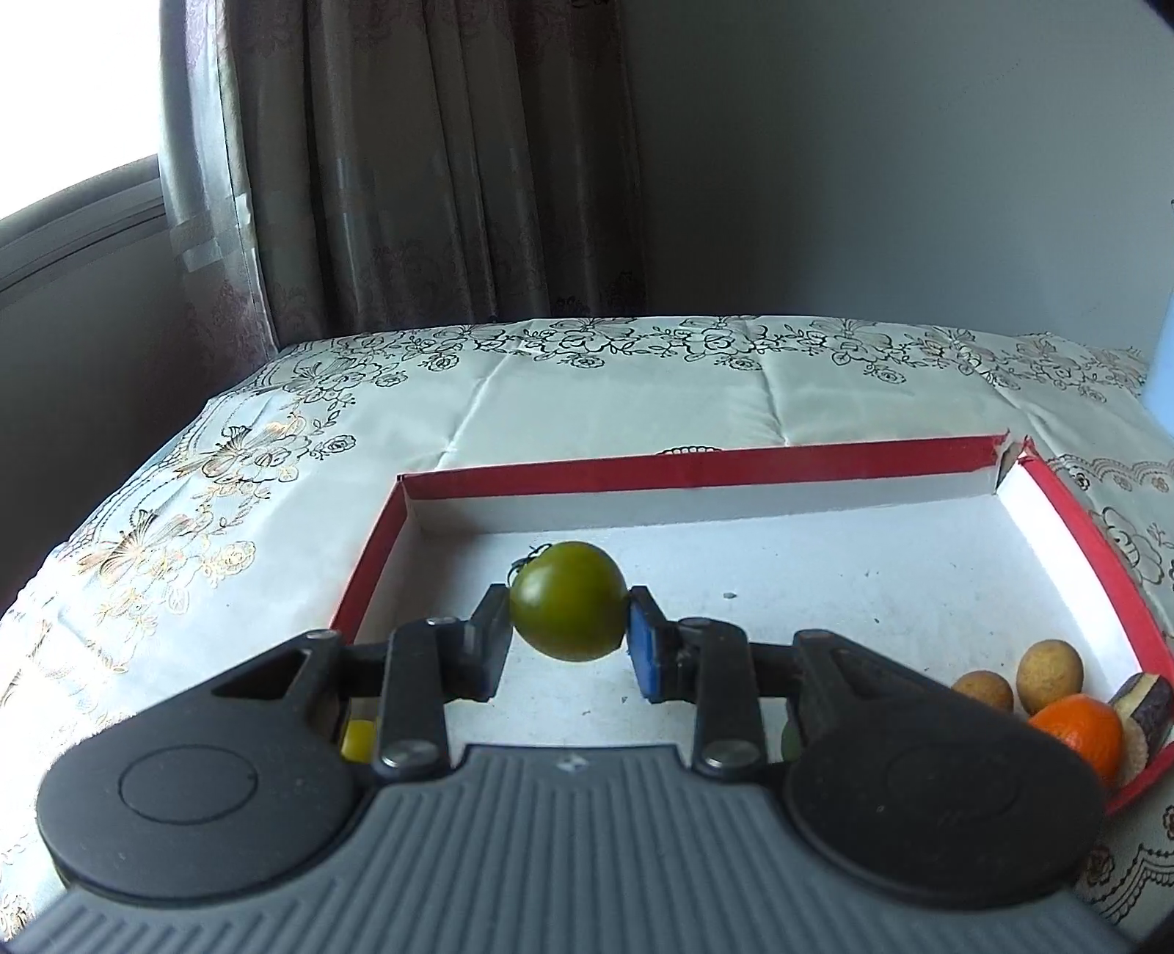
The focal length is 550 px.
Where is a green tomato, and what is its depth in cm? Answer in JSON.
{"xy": [569, 601], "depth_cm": 13.5}
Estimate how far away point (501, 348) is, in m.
0.461
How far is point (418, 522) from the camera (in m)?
0.246
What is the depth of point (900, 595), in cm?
19.3
